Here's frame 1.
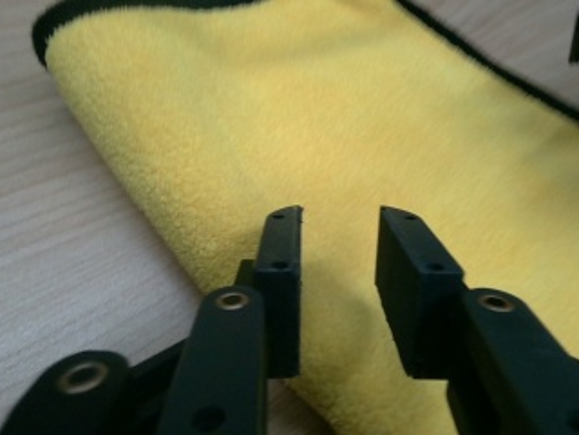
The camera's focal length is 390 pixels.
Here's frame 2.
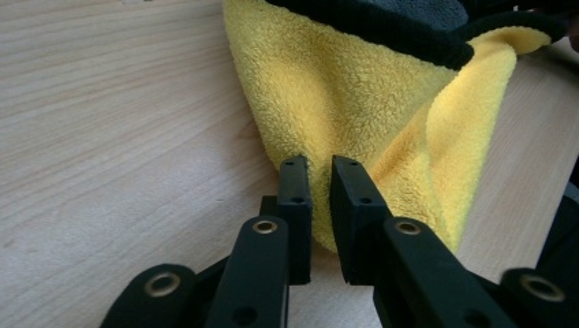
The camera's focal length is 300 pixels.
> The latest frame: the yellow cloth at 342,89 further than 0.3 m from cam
no
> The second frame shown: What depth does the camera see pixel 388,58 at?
About 0.120 m.
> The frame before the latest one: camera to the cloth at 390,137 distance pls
It's roughly 0.166 m from the lens.
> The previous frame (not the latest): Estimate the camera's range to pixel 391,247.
0.087 m, roughly.
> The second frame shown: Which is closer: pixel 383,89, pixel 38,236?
Pixel 38,236, by the look of it.
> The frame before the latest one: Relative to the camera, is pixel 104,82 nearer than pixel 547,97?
yes
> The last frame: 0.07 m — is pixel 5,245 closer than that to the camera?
no
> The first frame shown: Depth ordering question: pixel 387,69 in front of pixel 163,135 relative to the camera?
no
